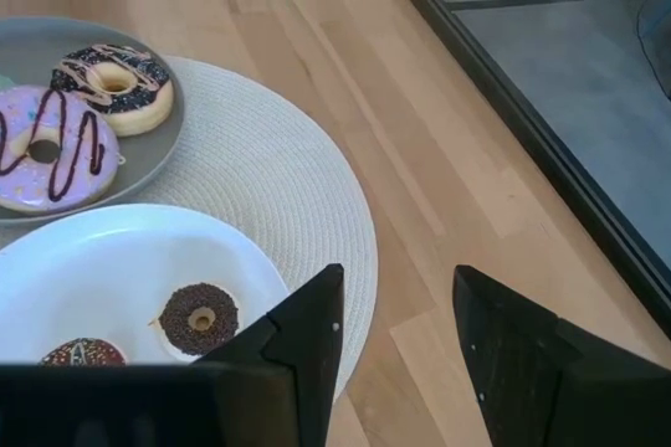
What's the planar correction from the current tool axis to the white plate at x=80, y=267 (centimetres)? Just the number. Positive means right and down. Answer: [-19.4, 6.4]
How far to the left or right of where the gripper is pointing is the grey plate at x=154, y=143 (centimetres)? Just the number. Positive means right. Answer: -17.4
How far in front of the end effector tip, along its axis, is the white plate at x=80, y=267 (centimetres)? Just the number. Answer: 13.5
